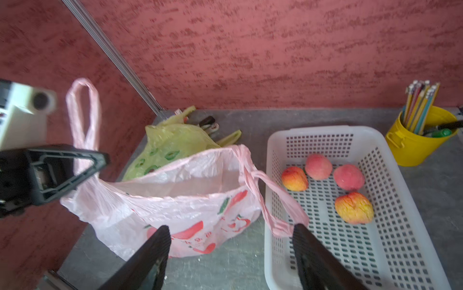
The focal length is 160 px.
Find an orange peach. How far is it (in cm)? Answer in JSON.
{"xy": [295, 179], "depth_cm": 42.0}
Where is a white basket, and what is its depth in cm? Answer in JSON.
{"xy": [325, 130], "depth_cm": 43.1}
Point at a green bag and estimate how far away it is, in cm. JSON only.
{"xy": [175, 140], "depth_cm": 65.5}
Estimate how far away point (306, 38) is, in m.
0.453
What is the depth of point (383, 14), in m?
0.374
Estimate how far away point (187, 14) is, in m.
0.494
